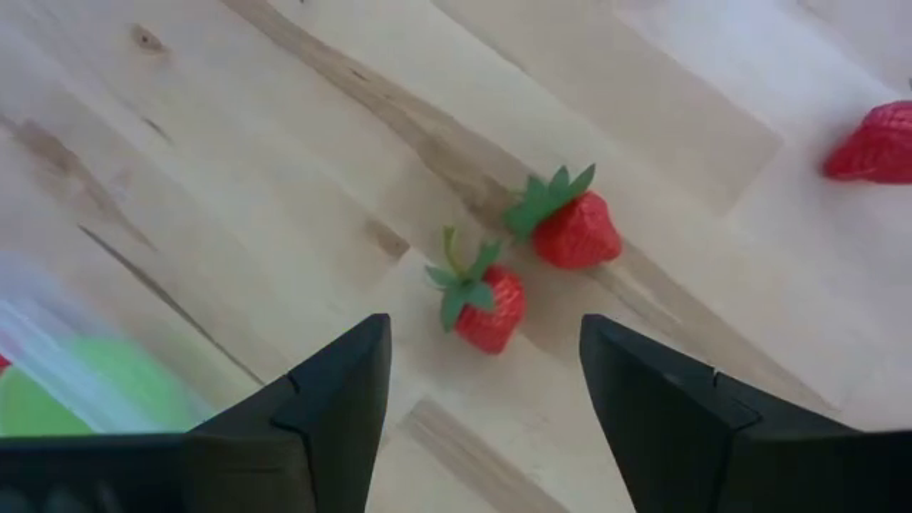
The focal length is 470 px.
Question: If a person has spotted the red fruit at column 872, row 157, is looking rightward in the picture the right advice for finding the red strawberry at column 562, row 215?
Answer: no

Question: Is 'go left' good advice for getting the gripper to the red fruit at column 872, row 157, judging by the camera view?
Answer: no

